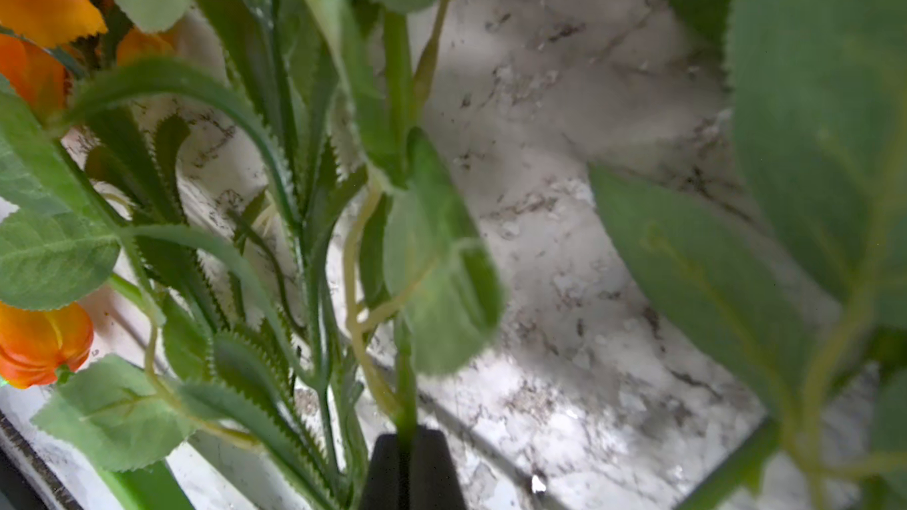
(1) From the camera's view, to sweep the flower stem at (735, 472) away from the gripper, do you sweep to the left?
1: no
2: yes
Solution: 1: no
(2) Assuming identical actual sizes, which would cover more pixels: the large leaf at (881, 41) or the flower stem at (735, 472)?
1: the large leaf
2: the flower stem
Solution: 1: the large leaf
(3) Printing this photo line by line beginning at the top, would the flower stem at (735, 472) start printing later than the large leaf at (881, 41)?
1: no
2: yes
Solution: 2: yes
